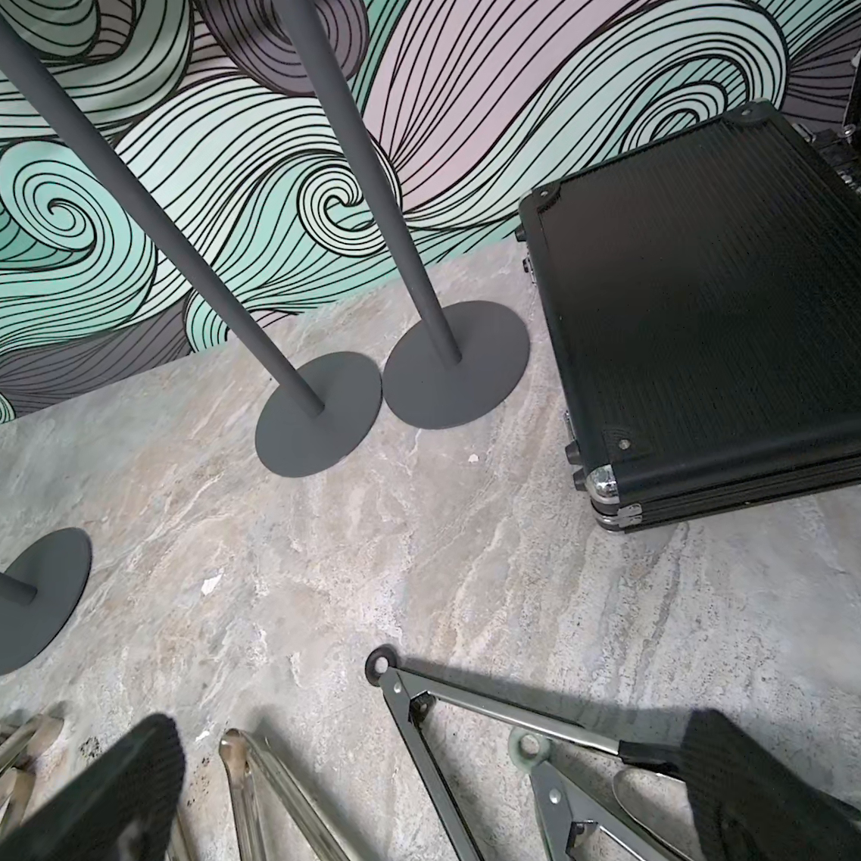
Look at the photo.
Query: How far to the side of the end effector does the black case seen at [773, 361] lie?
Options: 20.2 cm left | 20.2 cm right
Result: 20.2 cm right
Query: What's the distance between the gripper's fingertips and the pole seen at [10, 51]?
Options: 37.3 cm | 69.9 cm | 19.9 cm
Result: 37.3 cm
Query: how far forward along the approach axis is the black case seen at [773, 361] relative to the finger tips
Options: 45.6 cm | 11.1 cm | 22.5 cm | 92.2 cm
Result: 22.5 cm
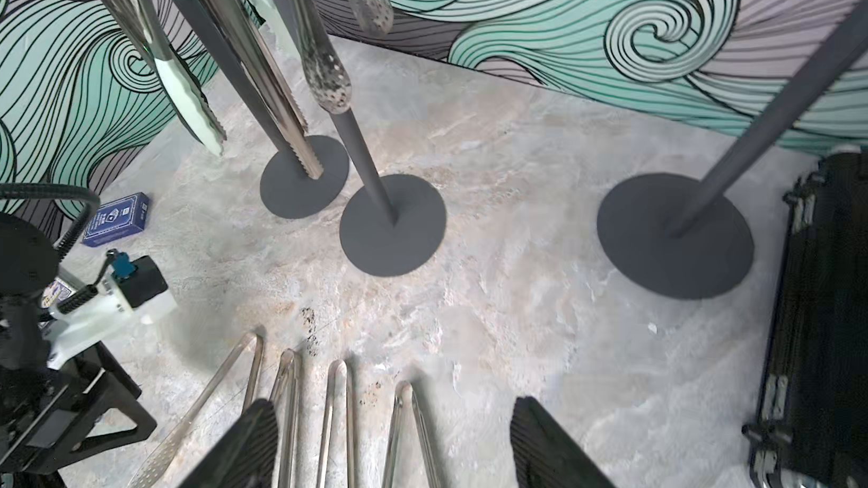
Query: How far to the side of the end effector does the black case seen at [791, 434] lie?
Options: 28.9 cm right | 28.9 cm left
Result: 28.9 cm right
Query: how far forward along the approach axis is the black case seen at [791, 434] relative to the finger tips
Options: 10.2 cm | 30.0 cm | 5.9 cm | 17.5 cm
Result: 10.2 cm
